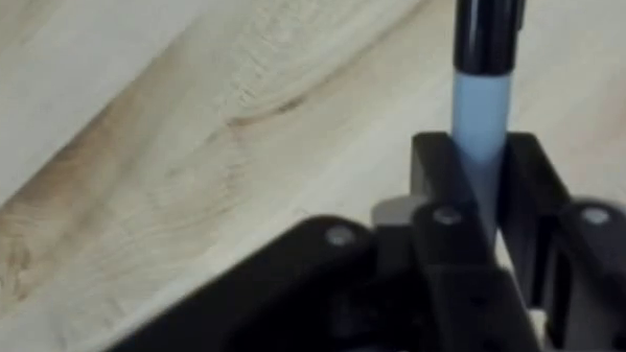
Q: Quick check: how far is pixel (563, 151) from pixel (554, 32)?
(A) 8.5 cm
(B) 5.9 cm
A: (B) 5.9 cm
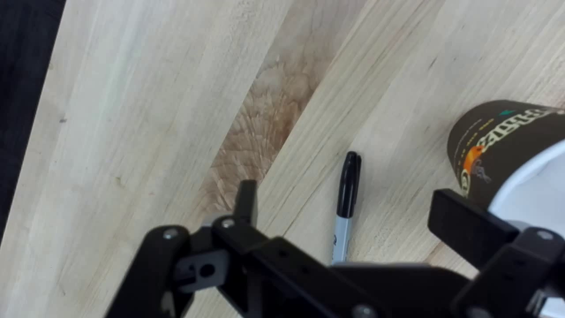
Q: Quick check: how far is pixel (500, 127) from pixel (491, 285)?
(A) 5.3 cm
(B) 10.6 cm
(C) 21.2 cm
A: (B) 10.6 cm
